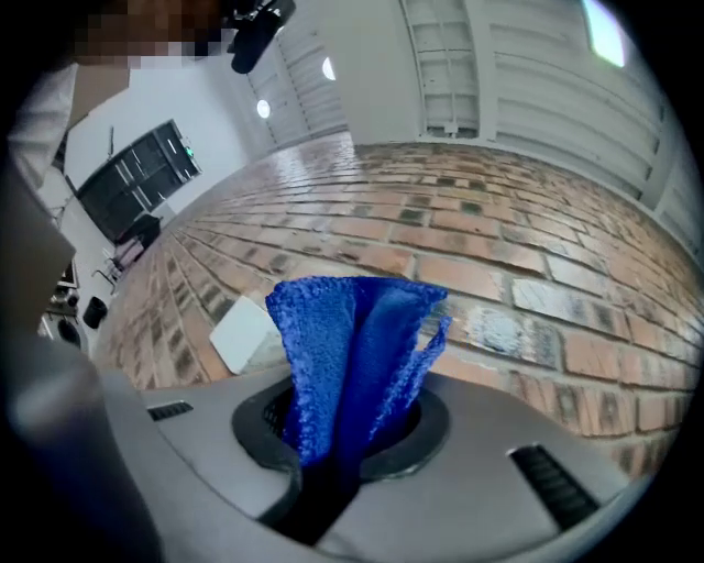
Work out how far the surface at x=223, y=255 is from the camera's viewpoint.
36.9 cm
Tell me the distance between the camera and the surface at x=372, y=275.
21.6 cm
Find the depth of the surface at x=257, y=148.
344.1 cm
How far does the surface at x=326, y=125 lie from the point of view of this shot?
277.4 cm
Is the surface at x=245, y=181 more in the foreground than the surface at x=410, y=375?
no
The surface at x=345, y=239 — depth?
27.9 cm
